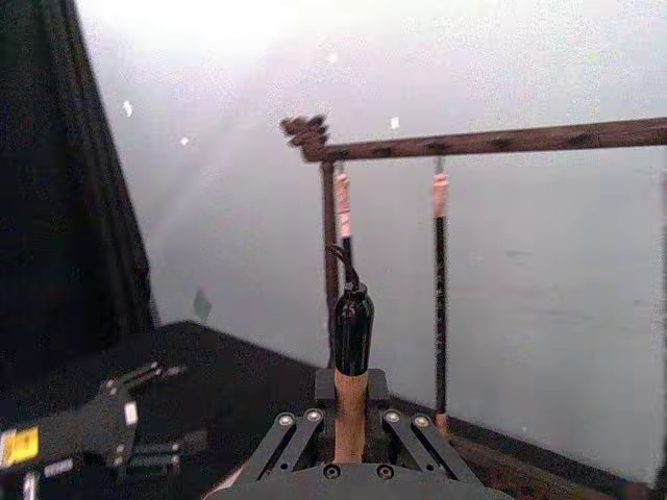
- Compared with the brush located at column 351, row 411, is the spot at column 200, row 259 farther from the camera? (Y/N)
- Y
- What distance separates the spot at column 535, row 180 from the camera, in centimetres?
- 38.6 centimetres
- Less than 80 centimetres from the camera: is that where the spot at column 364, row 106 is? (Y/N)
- Y
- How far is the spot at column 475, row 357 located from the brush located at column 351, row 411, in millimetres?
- 374 millimetres
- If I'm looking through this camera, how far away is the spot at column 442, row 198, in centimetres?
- 27.2 centimetres
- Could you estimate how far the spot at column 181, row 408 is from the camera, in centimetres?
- 57.9 centimetres
